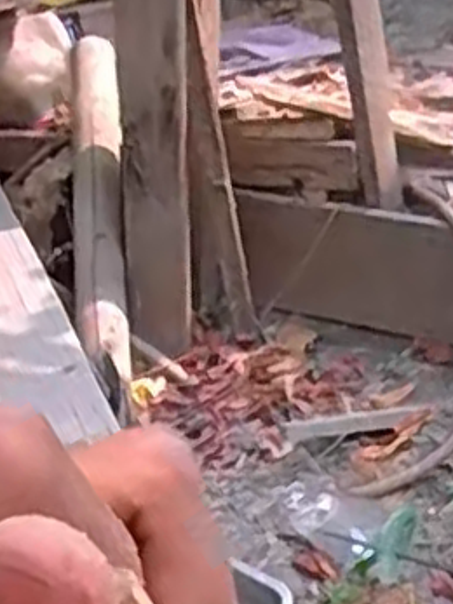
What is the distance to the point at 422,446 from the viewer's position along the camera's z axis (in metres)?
1.336

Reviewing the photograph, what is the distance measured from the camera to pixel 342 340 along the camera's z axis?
1604 mm

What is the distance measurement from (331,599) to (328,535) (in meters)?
0.097

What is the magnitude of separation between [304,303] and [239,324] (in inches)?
4.27

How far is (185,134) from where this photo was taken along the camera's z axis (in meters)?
1.541

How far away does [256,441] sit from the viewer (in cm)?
142.3

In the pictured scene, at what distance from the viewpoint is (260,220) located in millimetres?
1680

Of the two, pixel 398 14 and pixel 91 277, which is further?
pixel 398 14

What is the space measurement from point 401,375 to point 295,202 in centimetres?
33.4

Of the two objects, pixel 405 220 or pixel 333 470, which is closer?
pixel 333 470

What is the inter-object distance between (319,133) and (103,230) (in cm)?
36.1

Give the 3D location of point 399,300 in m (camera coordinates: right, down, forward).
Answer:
(0.259, -0.003, 1.552)

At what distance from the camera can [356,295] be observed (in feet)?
5.255

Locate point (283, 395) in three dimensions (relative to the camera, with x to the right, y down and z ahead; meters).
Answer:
(0.081, 0.134, 1.486)

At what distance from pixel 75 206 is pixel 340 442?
624 millimetres

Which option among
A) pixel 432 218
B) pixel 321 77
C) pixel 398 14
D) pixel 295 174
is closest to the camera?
pixel 432 218

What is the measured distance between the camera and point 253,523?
1286 millimetres

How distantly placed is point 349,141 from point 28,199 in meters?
0.597

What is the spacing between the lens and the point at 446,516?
1.242m

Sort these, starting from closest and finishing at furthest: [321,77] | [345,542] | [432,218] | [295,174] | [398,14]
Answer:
[345,542] < [432,218] < [295,174] < [321,77] < [398,14]

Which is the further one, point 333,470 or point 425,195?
point 425,195

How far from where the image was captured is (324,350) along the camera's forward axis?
159.0 cm

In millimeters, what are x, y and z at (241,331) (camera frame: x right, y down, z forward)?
(24, 47, 1659)
